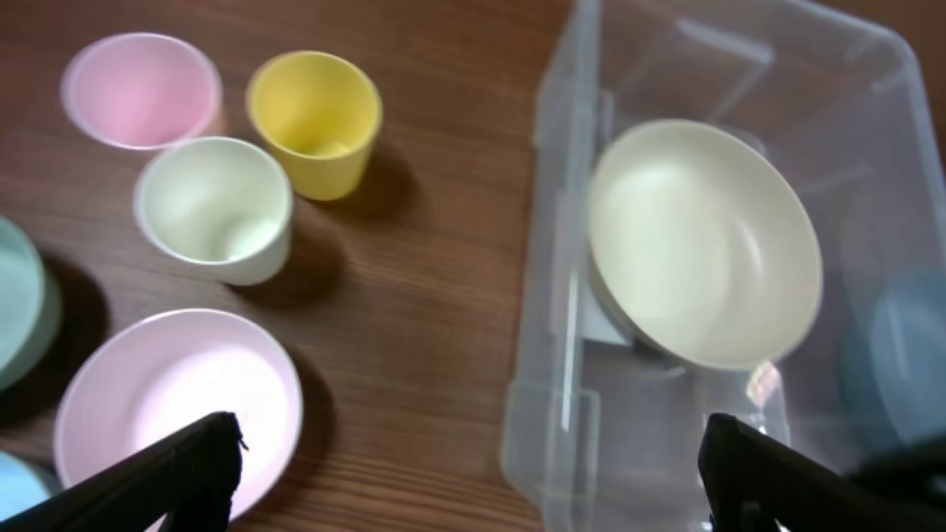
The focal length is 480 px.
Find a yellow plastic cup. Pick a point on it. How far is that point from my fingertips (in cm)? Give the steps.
Where the fingertips would meet: pixel (469, 437), depth: about 9.5 cm
Yellow plastic cup: pixel (314, 98), depth: about 33.2 cm
Ahead = object depth - fingertip depth = 33.2 - 9.5 = 23.7 cm
Right of the fingertips: about -11.0 cm
Down from the fingertips: about -15.1 cm
Straight-line distance = sqrt(ahead^2 + right^2 + down^2) = sqrt(23.7^2 + (-11.0)^2 + (-15.1)^2) = 30.2 cm
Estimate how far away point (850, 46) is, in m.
0.367
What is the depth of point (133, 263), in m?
0.317
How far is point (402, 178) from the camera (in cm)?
38.2
